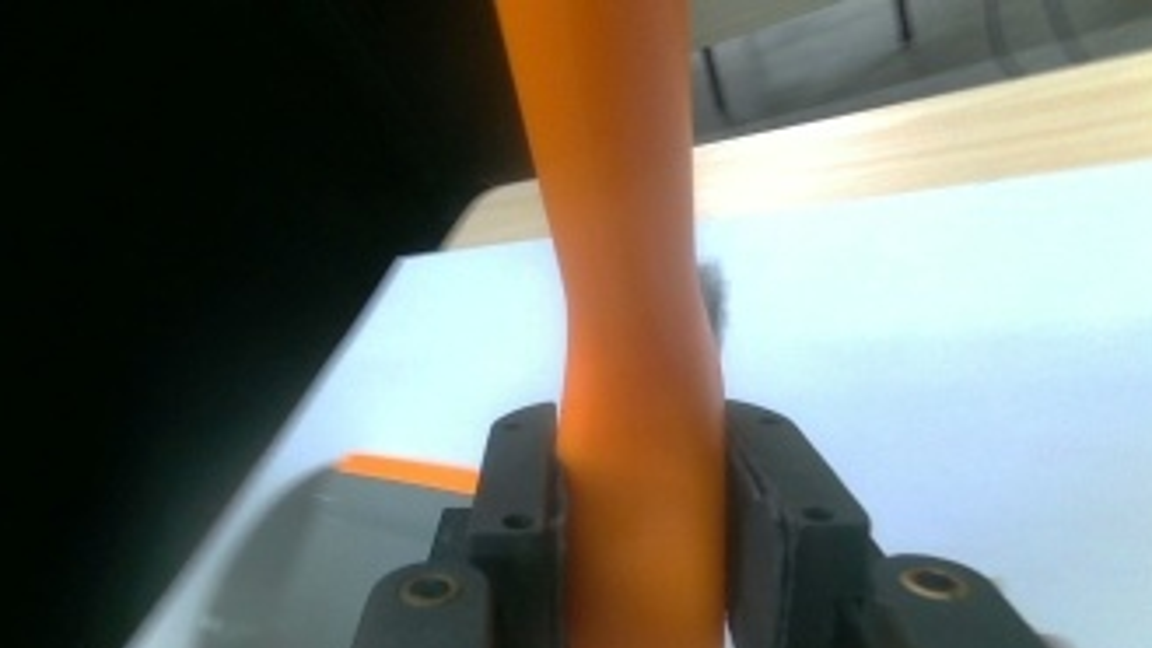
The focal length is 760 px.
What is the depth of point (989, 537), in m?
0.232
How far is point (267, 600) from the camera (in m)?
0.400
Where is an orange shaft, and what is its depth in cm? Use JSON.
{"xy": [597, 50], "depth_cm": 7.4}
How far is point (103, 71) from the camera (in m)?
0.672
